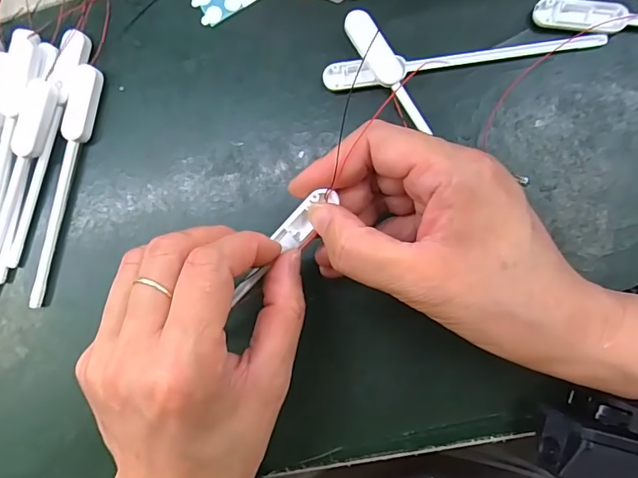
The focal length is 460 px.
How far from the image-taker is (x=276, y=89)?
0.267 meters

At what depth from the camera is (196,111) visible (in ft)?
0.899

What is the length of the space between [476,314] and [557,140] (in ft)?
0.410

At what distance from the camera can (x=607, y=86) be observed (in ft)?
0.788

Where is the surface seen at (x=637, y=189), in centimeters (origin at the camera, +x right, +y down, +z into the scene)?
(16.2, -2.5, 23.6)

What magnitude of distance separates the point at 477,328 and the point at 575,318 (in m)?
0.036

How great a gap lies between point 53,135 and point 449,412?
274mm

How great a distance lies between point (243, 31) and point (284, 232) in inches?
5.30

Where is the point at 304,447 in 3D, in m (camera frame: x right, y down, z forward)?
(-0.008, 0.113, 0.252)

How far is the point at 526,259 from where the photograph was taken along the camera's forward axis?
0.567ft

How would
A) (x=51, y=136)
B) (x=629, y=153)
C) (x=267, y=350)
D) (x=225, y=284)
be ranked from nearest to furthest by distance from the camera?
(x=225, y=284) → (x=267, y=350) → (x=629, y=153) → (x=51, y=136)

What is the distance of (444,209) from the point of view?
7.08 inches

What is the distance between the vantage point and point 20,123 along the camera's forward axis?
26.8 centimetres

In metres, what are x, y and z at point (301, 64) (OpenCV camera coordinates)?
(-0.010, -0.100, 0.266)

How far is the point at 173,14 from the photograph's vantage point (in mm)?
279

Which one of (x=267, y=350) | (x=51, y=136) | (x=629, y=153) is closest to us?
(x=267, y=350)

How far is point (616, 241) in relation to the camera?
0.234 m

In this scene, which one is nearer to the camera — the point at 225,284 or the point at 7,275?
the point at 225,284

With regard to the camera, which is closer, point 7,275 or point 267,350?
point 267,350

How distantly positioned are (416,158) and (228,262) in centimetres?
8.3

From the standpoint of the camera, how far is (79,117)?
0.899 ft

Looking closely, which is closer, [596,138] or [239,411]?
[239,411]

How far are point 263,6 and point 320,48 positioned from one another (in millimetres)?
44
